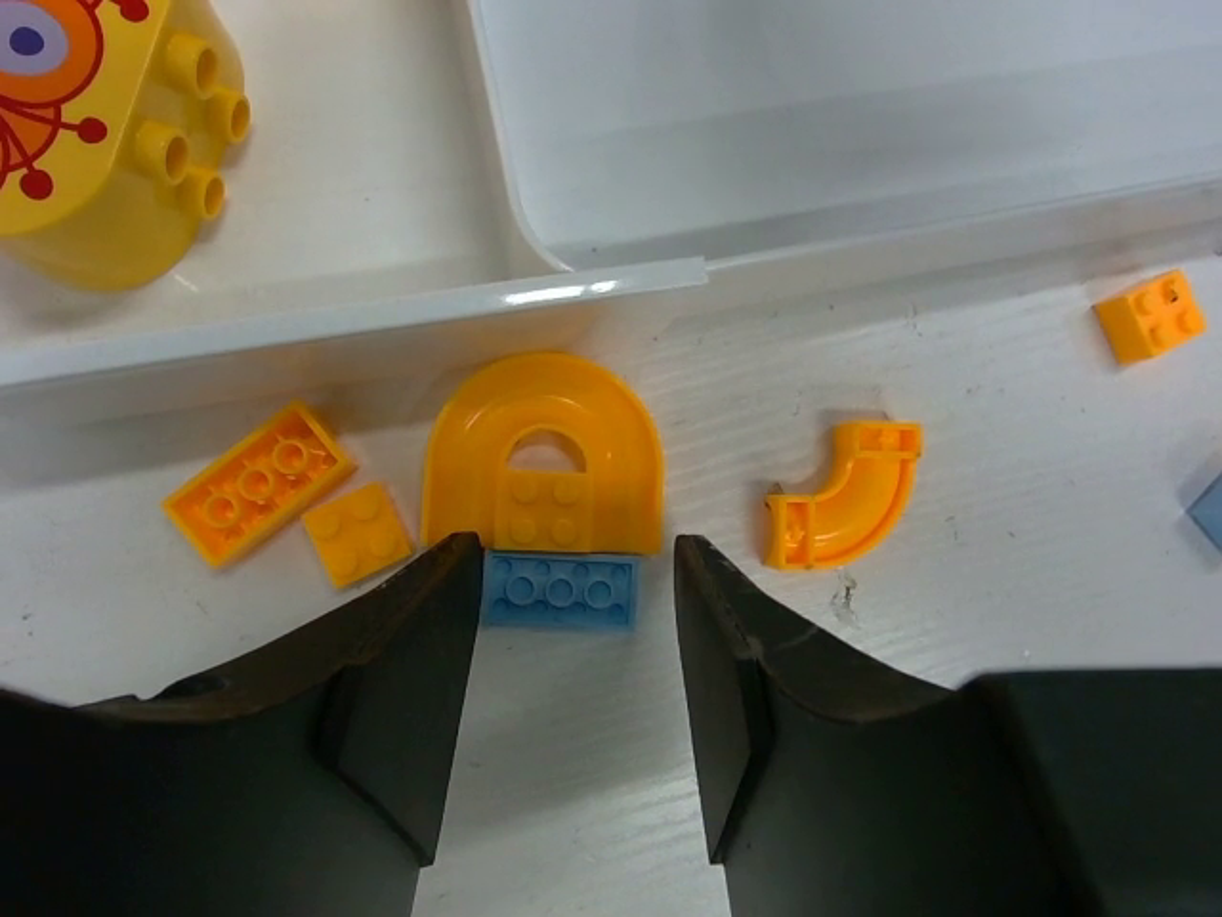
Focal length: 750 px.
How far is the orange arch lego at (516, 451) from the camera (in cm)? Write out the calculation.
Actual size ≈ 4.7 cm
Endpoints: (427, 449), (660, 455)
Size in pixels = √((660 - 427)² + (455 - 449)²) = 233 px
Distance = focal length × actual size / size in pixels = 750 × 4.7 / 233 = 15.1 cm
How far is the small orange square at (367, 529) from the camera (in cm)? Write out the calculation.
Actual size ≈ 1.7 cm
Endpoints: (317, 553), (398, 515)
Size in pixels = √((398 - 317)² + (553 - 515)²) = 89 px
Distance = focal length × actual size / size in pixels = 750 × 1.7 / 89 = 14.3 cm
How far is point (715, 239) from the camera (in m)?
0.160
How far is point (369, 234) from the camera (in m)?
0.152
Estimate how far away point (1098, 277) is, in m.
0.176
